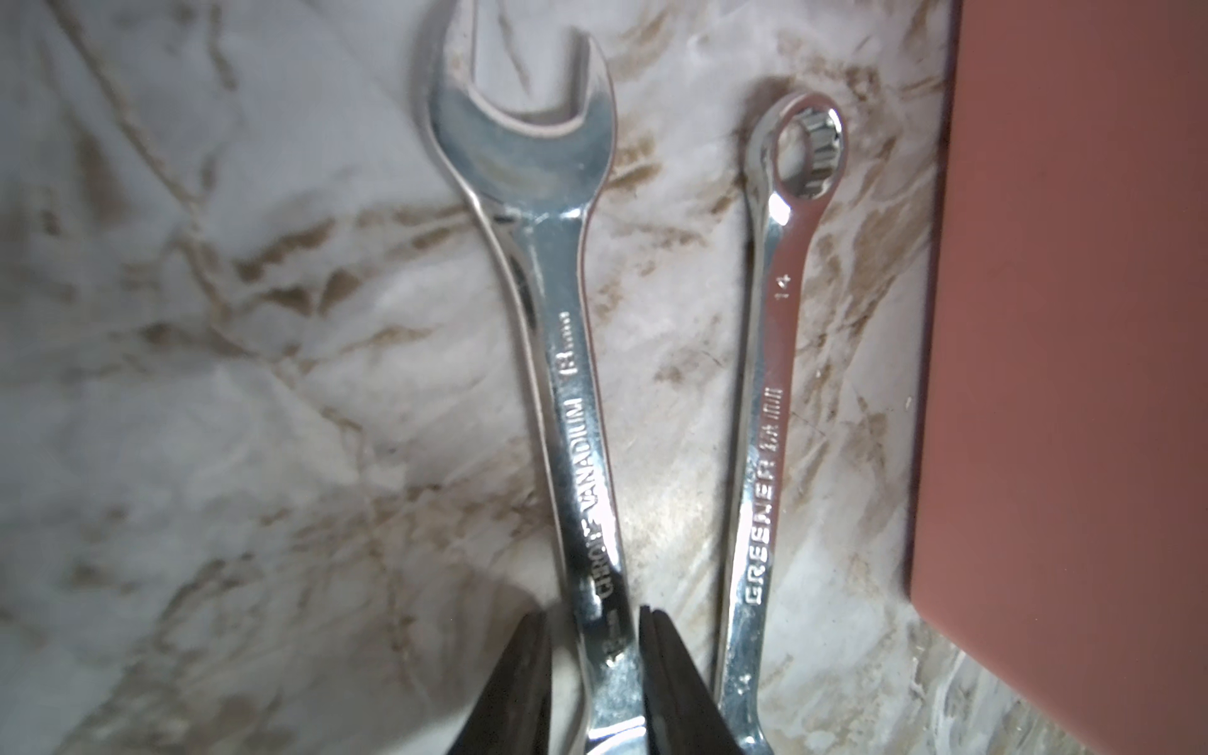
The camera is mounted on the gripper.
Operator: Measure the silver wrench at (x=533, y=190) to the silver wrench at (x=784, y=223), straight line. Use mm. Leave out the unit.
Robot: 59
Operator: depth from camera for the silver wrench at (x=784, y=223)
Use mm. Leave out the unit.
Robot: 98
